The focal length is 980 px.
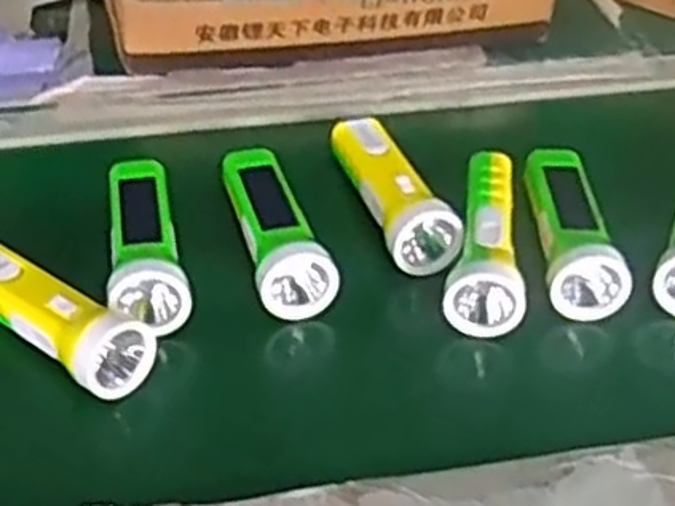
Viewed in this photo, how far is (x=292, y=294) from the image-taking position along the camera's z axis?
2.108 feet

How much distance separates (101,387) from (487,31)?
1.548ft

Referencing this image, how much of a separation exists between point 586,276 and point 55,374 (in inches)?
13.52

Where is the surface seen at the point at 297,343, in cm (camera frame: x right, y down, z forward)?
(-2.8, 6.3, 67.2)

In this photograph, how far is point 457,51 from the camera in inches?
34.18

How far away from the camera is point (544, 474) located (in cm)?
55.3

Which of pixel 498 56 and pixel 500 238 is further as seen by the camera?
pixel 498 56

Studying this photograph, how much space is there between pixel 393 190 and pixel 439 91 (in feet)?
0.603

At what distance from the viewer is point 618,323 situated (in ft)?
2.210

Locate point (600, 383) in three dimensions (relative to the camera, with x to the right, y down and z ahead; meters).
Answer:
(0.182, 0.091, 0.673)

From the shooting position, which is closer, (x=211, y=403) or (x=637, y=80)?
(x=211, y=403)

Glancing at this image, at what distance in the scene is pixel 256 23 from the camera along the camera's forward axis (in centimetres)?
81.5

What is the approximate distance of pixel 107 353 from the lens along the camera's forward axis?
0.579m

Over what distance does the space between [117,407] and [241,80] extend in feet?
1.103

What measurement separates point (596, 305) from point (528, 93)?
0.266 metres

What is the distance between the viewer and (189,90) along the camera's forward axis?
2.736 feet

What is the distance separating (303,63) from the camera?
842 mm

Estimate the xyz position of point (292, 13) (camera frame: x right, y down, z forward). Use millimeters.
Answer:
(-36, -191, 819)

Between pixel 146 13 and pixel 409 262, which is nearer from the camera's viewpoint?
pixel 409 262

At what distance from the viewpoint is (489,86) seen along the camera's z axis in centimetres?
85.2

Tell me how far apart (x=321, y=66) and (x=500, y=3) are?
0.515ft
